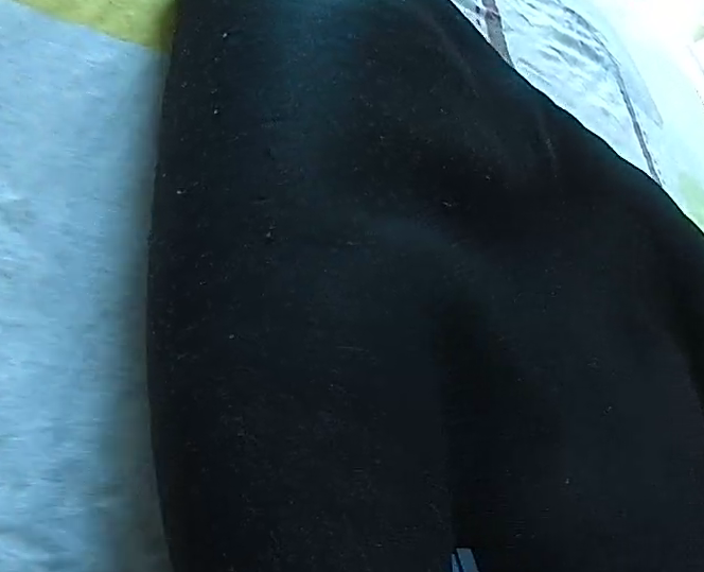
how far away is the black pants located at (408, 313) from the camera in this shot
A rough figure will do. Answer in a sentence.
The black pants located at (408, 313) has a depth from the camera of 0.13 m.
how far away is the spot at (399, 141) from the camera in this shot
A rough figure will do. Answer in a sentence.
The spot at (399, 141) has a depth from the camera of 0.16 m.
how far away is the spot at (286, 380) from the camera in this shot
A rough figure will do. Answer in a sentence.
The spot at (286, 380) has a depth from the camera of 0.10 m.
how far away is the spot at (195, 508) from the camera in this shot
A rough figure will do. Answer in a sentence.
The spot at (195, 508) has a depth from the camera of 0.09 m.
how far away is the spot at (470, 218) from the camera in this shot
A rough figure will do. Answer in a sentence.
The spot at (470, 218) has a depth from the camera of 0.17 m.
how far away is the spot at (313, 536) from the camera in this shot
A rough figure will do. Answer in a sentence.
The spot at (313, 536) has a depth from the camera of 0.09 m.
